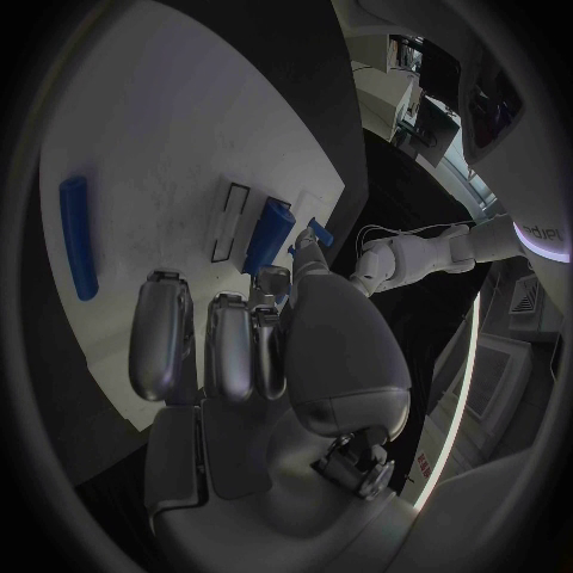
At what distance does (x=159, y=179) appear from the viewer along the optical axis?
69mm

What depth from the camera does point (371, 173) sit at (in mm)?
1098

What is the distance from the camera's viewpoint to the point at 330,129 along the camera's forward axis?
165 mm

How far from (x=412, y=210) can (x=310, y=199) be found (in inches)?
52.39

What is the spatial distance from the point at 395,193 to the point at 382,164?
0.247 metres

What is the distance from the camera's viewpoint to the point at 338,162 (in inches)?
9.11

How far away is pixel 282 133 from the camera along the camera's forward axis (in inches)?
4.70

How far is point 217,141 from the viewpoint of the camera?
8.5 cm

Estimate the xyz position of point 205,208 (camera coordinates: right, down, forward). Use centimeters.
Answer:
(-5.7, -4.6, 10.7)

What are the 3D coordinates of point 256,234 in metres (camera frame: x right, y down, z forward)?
(-0.024, -0.037, 0.142)

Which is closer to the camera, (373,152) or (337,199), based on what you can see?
(337,199)

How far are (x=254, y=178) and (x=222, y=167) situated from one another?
3.5cm

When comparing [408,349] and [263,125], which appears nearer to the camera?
[263,125]

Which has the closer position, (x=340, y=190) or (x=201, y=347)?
(x=201, y=347)

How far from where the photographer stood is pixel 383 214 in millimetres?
1058

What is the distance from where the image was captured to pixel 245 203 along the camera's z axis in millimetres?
120

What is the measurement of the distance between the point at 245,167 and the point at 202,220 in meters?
0.048

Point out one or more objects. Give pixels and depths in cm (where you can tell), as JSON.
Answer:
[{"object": "block", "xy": [267, 234], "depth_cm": 13.9}, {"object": "long blue bar", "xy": [79, 236]}]
